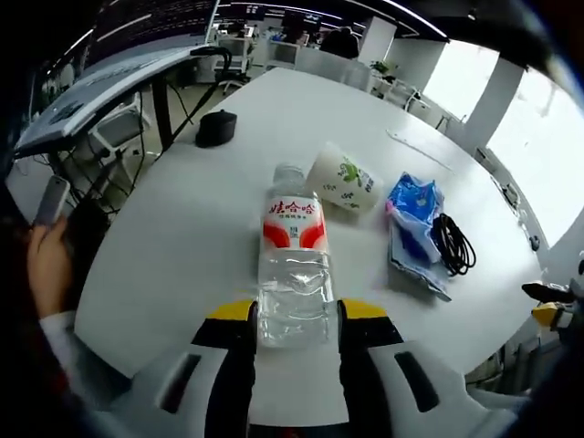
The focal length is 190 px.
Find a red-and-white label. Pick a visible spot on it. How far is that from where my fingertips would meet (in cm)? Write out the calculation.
Where the fingertips would meet: at (293, 291), depth ≈ 12.4 cm
Red-and-white label: at (293, 219), depth ≈ 14.1 cm
Forward = object depth - fingertip depth = 14.1 - 12.4 = 1.7 cm
Right of the fingertips ≈ -0.1 cm
Down from the fingertips ≈ -4.9 cm
Total distance = sqrt(forward^2 + right^2 + down^2) = sqrt(1.7^2 + (-0.1)^2 + (-4.9)^2) = 5.2 cm
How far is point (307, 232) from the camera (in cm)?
13.6
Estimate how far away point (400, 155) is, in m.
0.401
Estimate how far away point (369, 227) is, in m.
0.229
